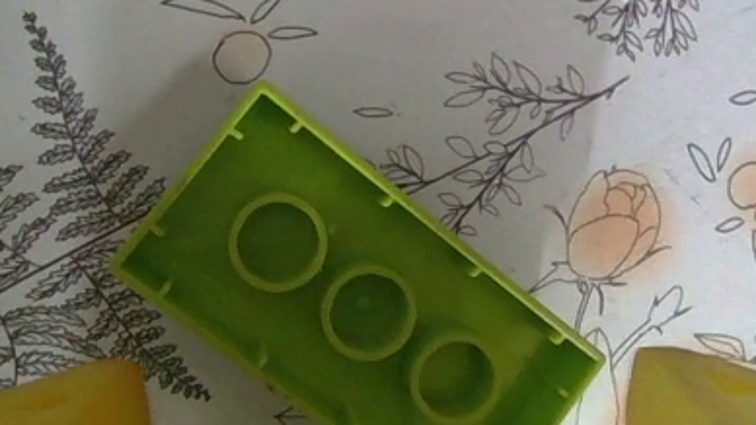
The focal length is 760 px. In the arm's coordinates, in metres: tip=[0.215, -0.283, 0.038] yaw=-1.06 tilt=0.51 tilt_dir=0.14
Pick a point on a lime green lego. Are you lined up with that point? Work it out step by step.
Lime green lego: pixel (281, 248)
Going straight down, the gripper lands at: (368, 361)
Offset right in the image: about -0.013 m
Offset up in the image: about 0.016 m
Image right, in the arm's axes = (cos(yaw), sin(yaw)) = (cos(-1.06), sin(-1.06)) = (0.489, -0.872)
Image up, in the arm's axes = (-sin(yaw), cos(yaw)) = (0.872, 0.489)
Move = offset right * image right + offset up * image up = -0.013 * (0.489, -0.872) + 0.016 * (0.872, 0.489) = (0.008, 0.019) m
Target = tip + move = (0.215, -0.283) + (0.008, 0.019) = (0.223, -0.264) m
Length of the move = sqrt(0.008^2 + 0.019^2) = 0.021 m
Lined up (within 0.02 m)? 0.021 >= 0.02, so no
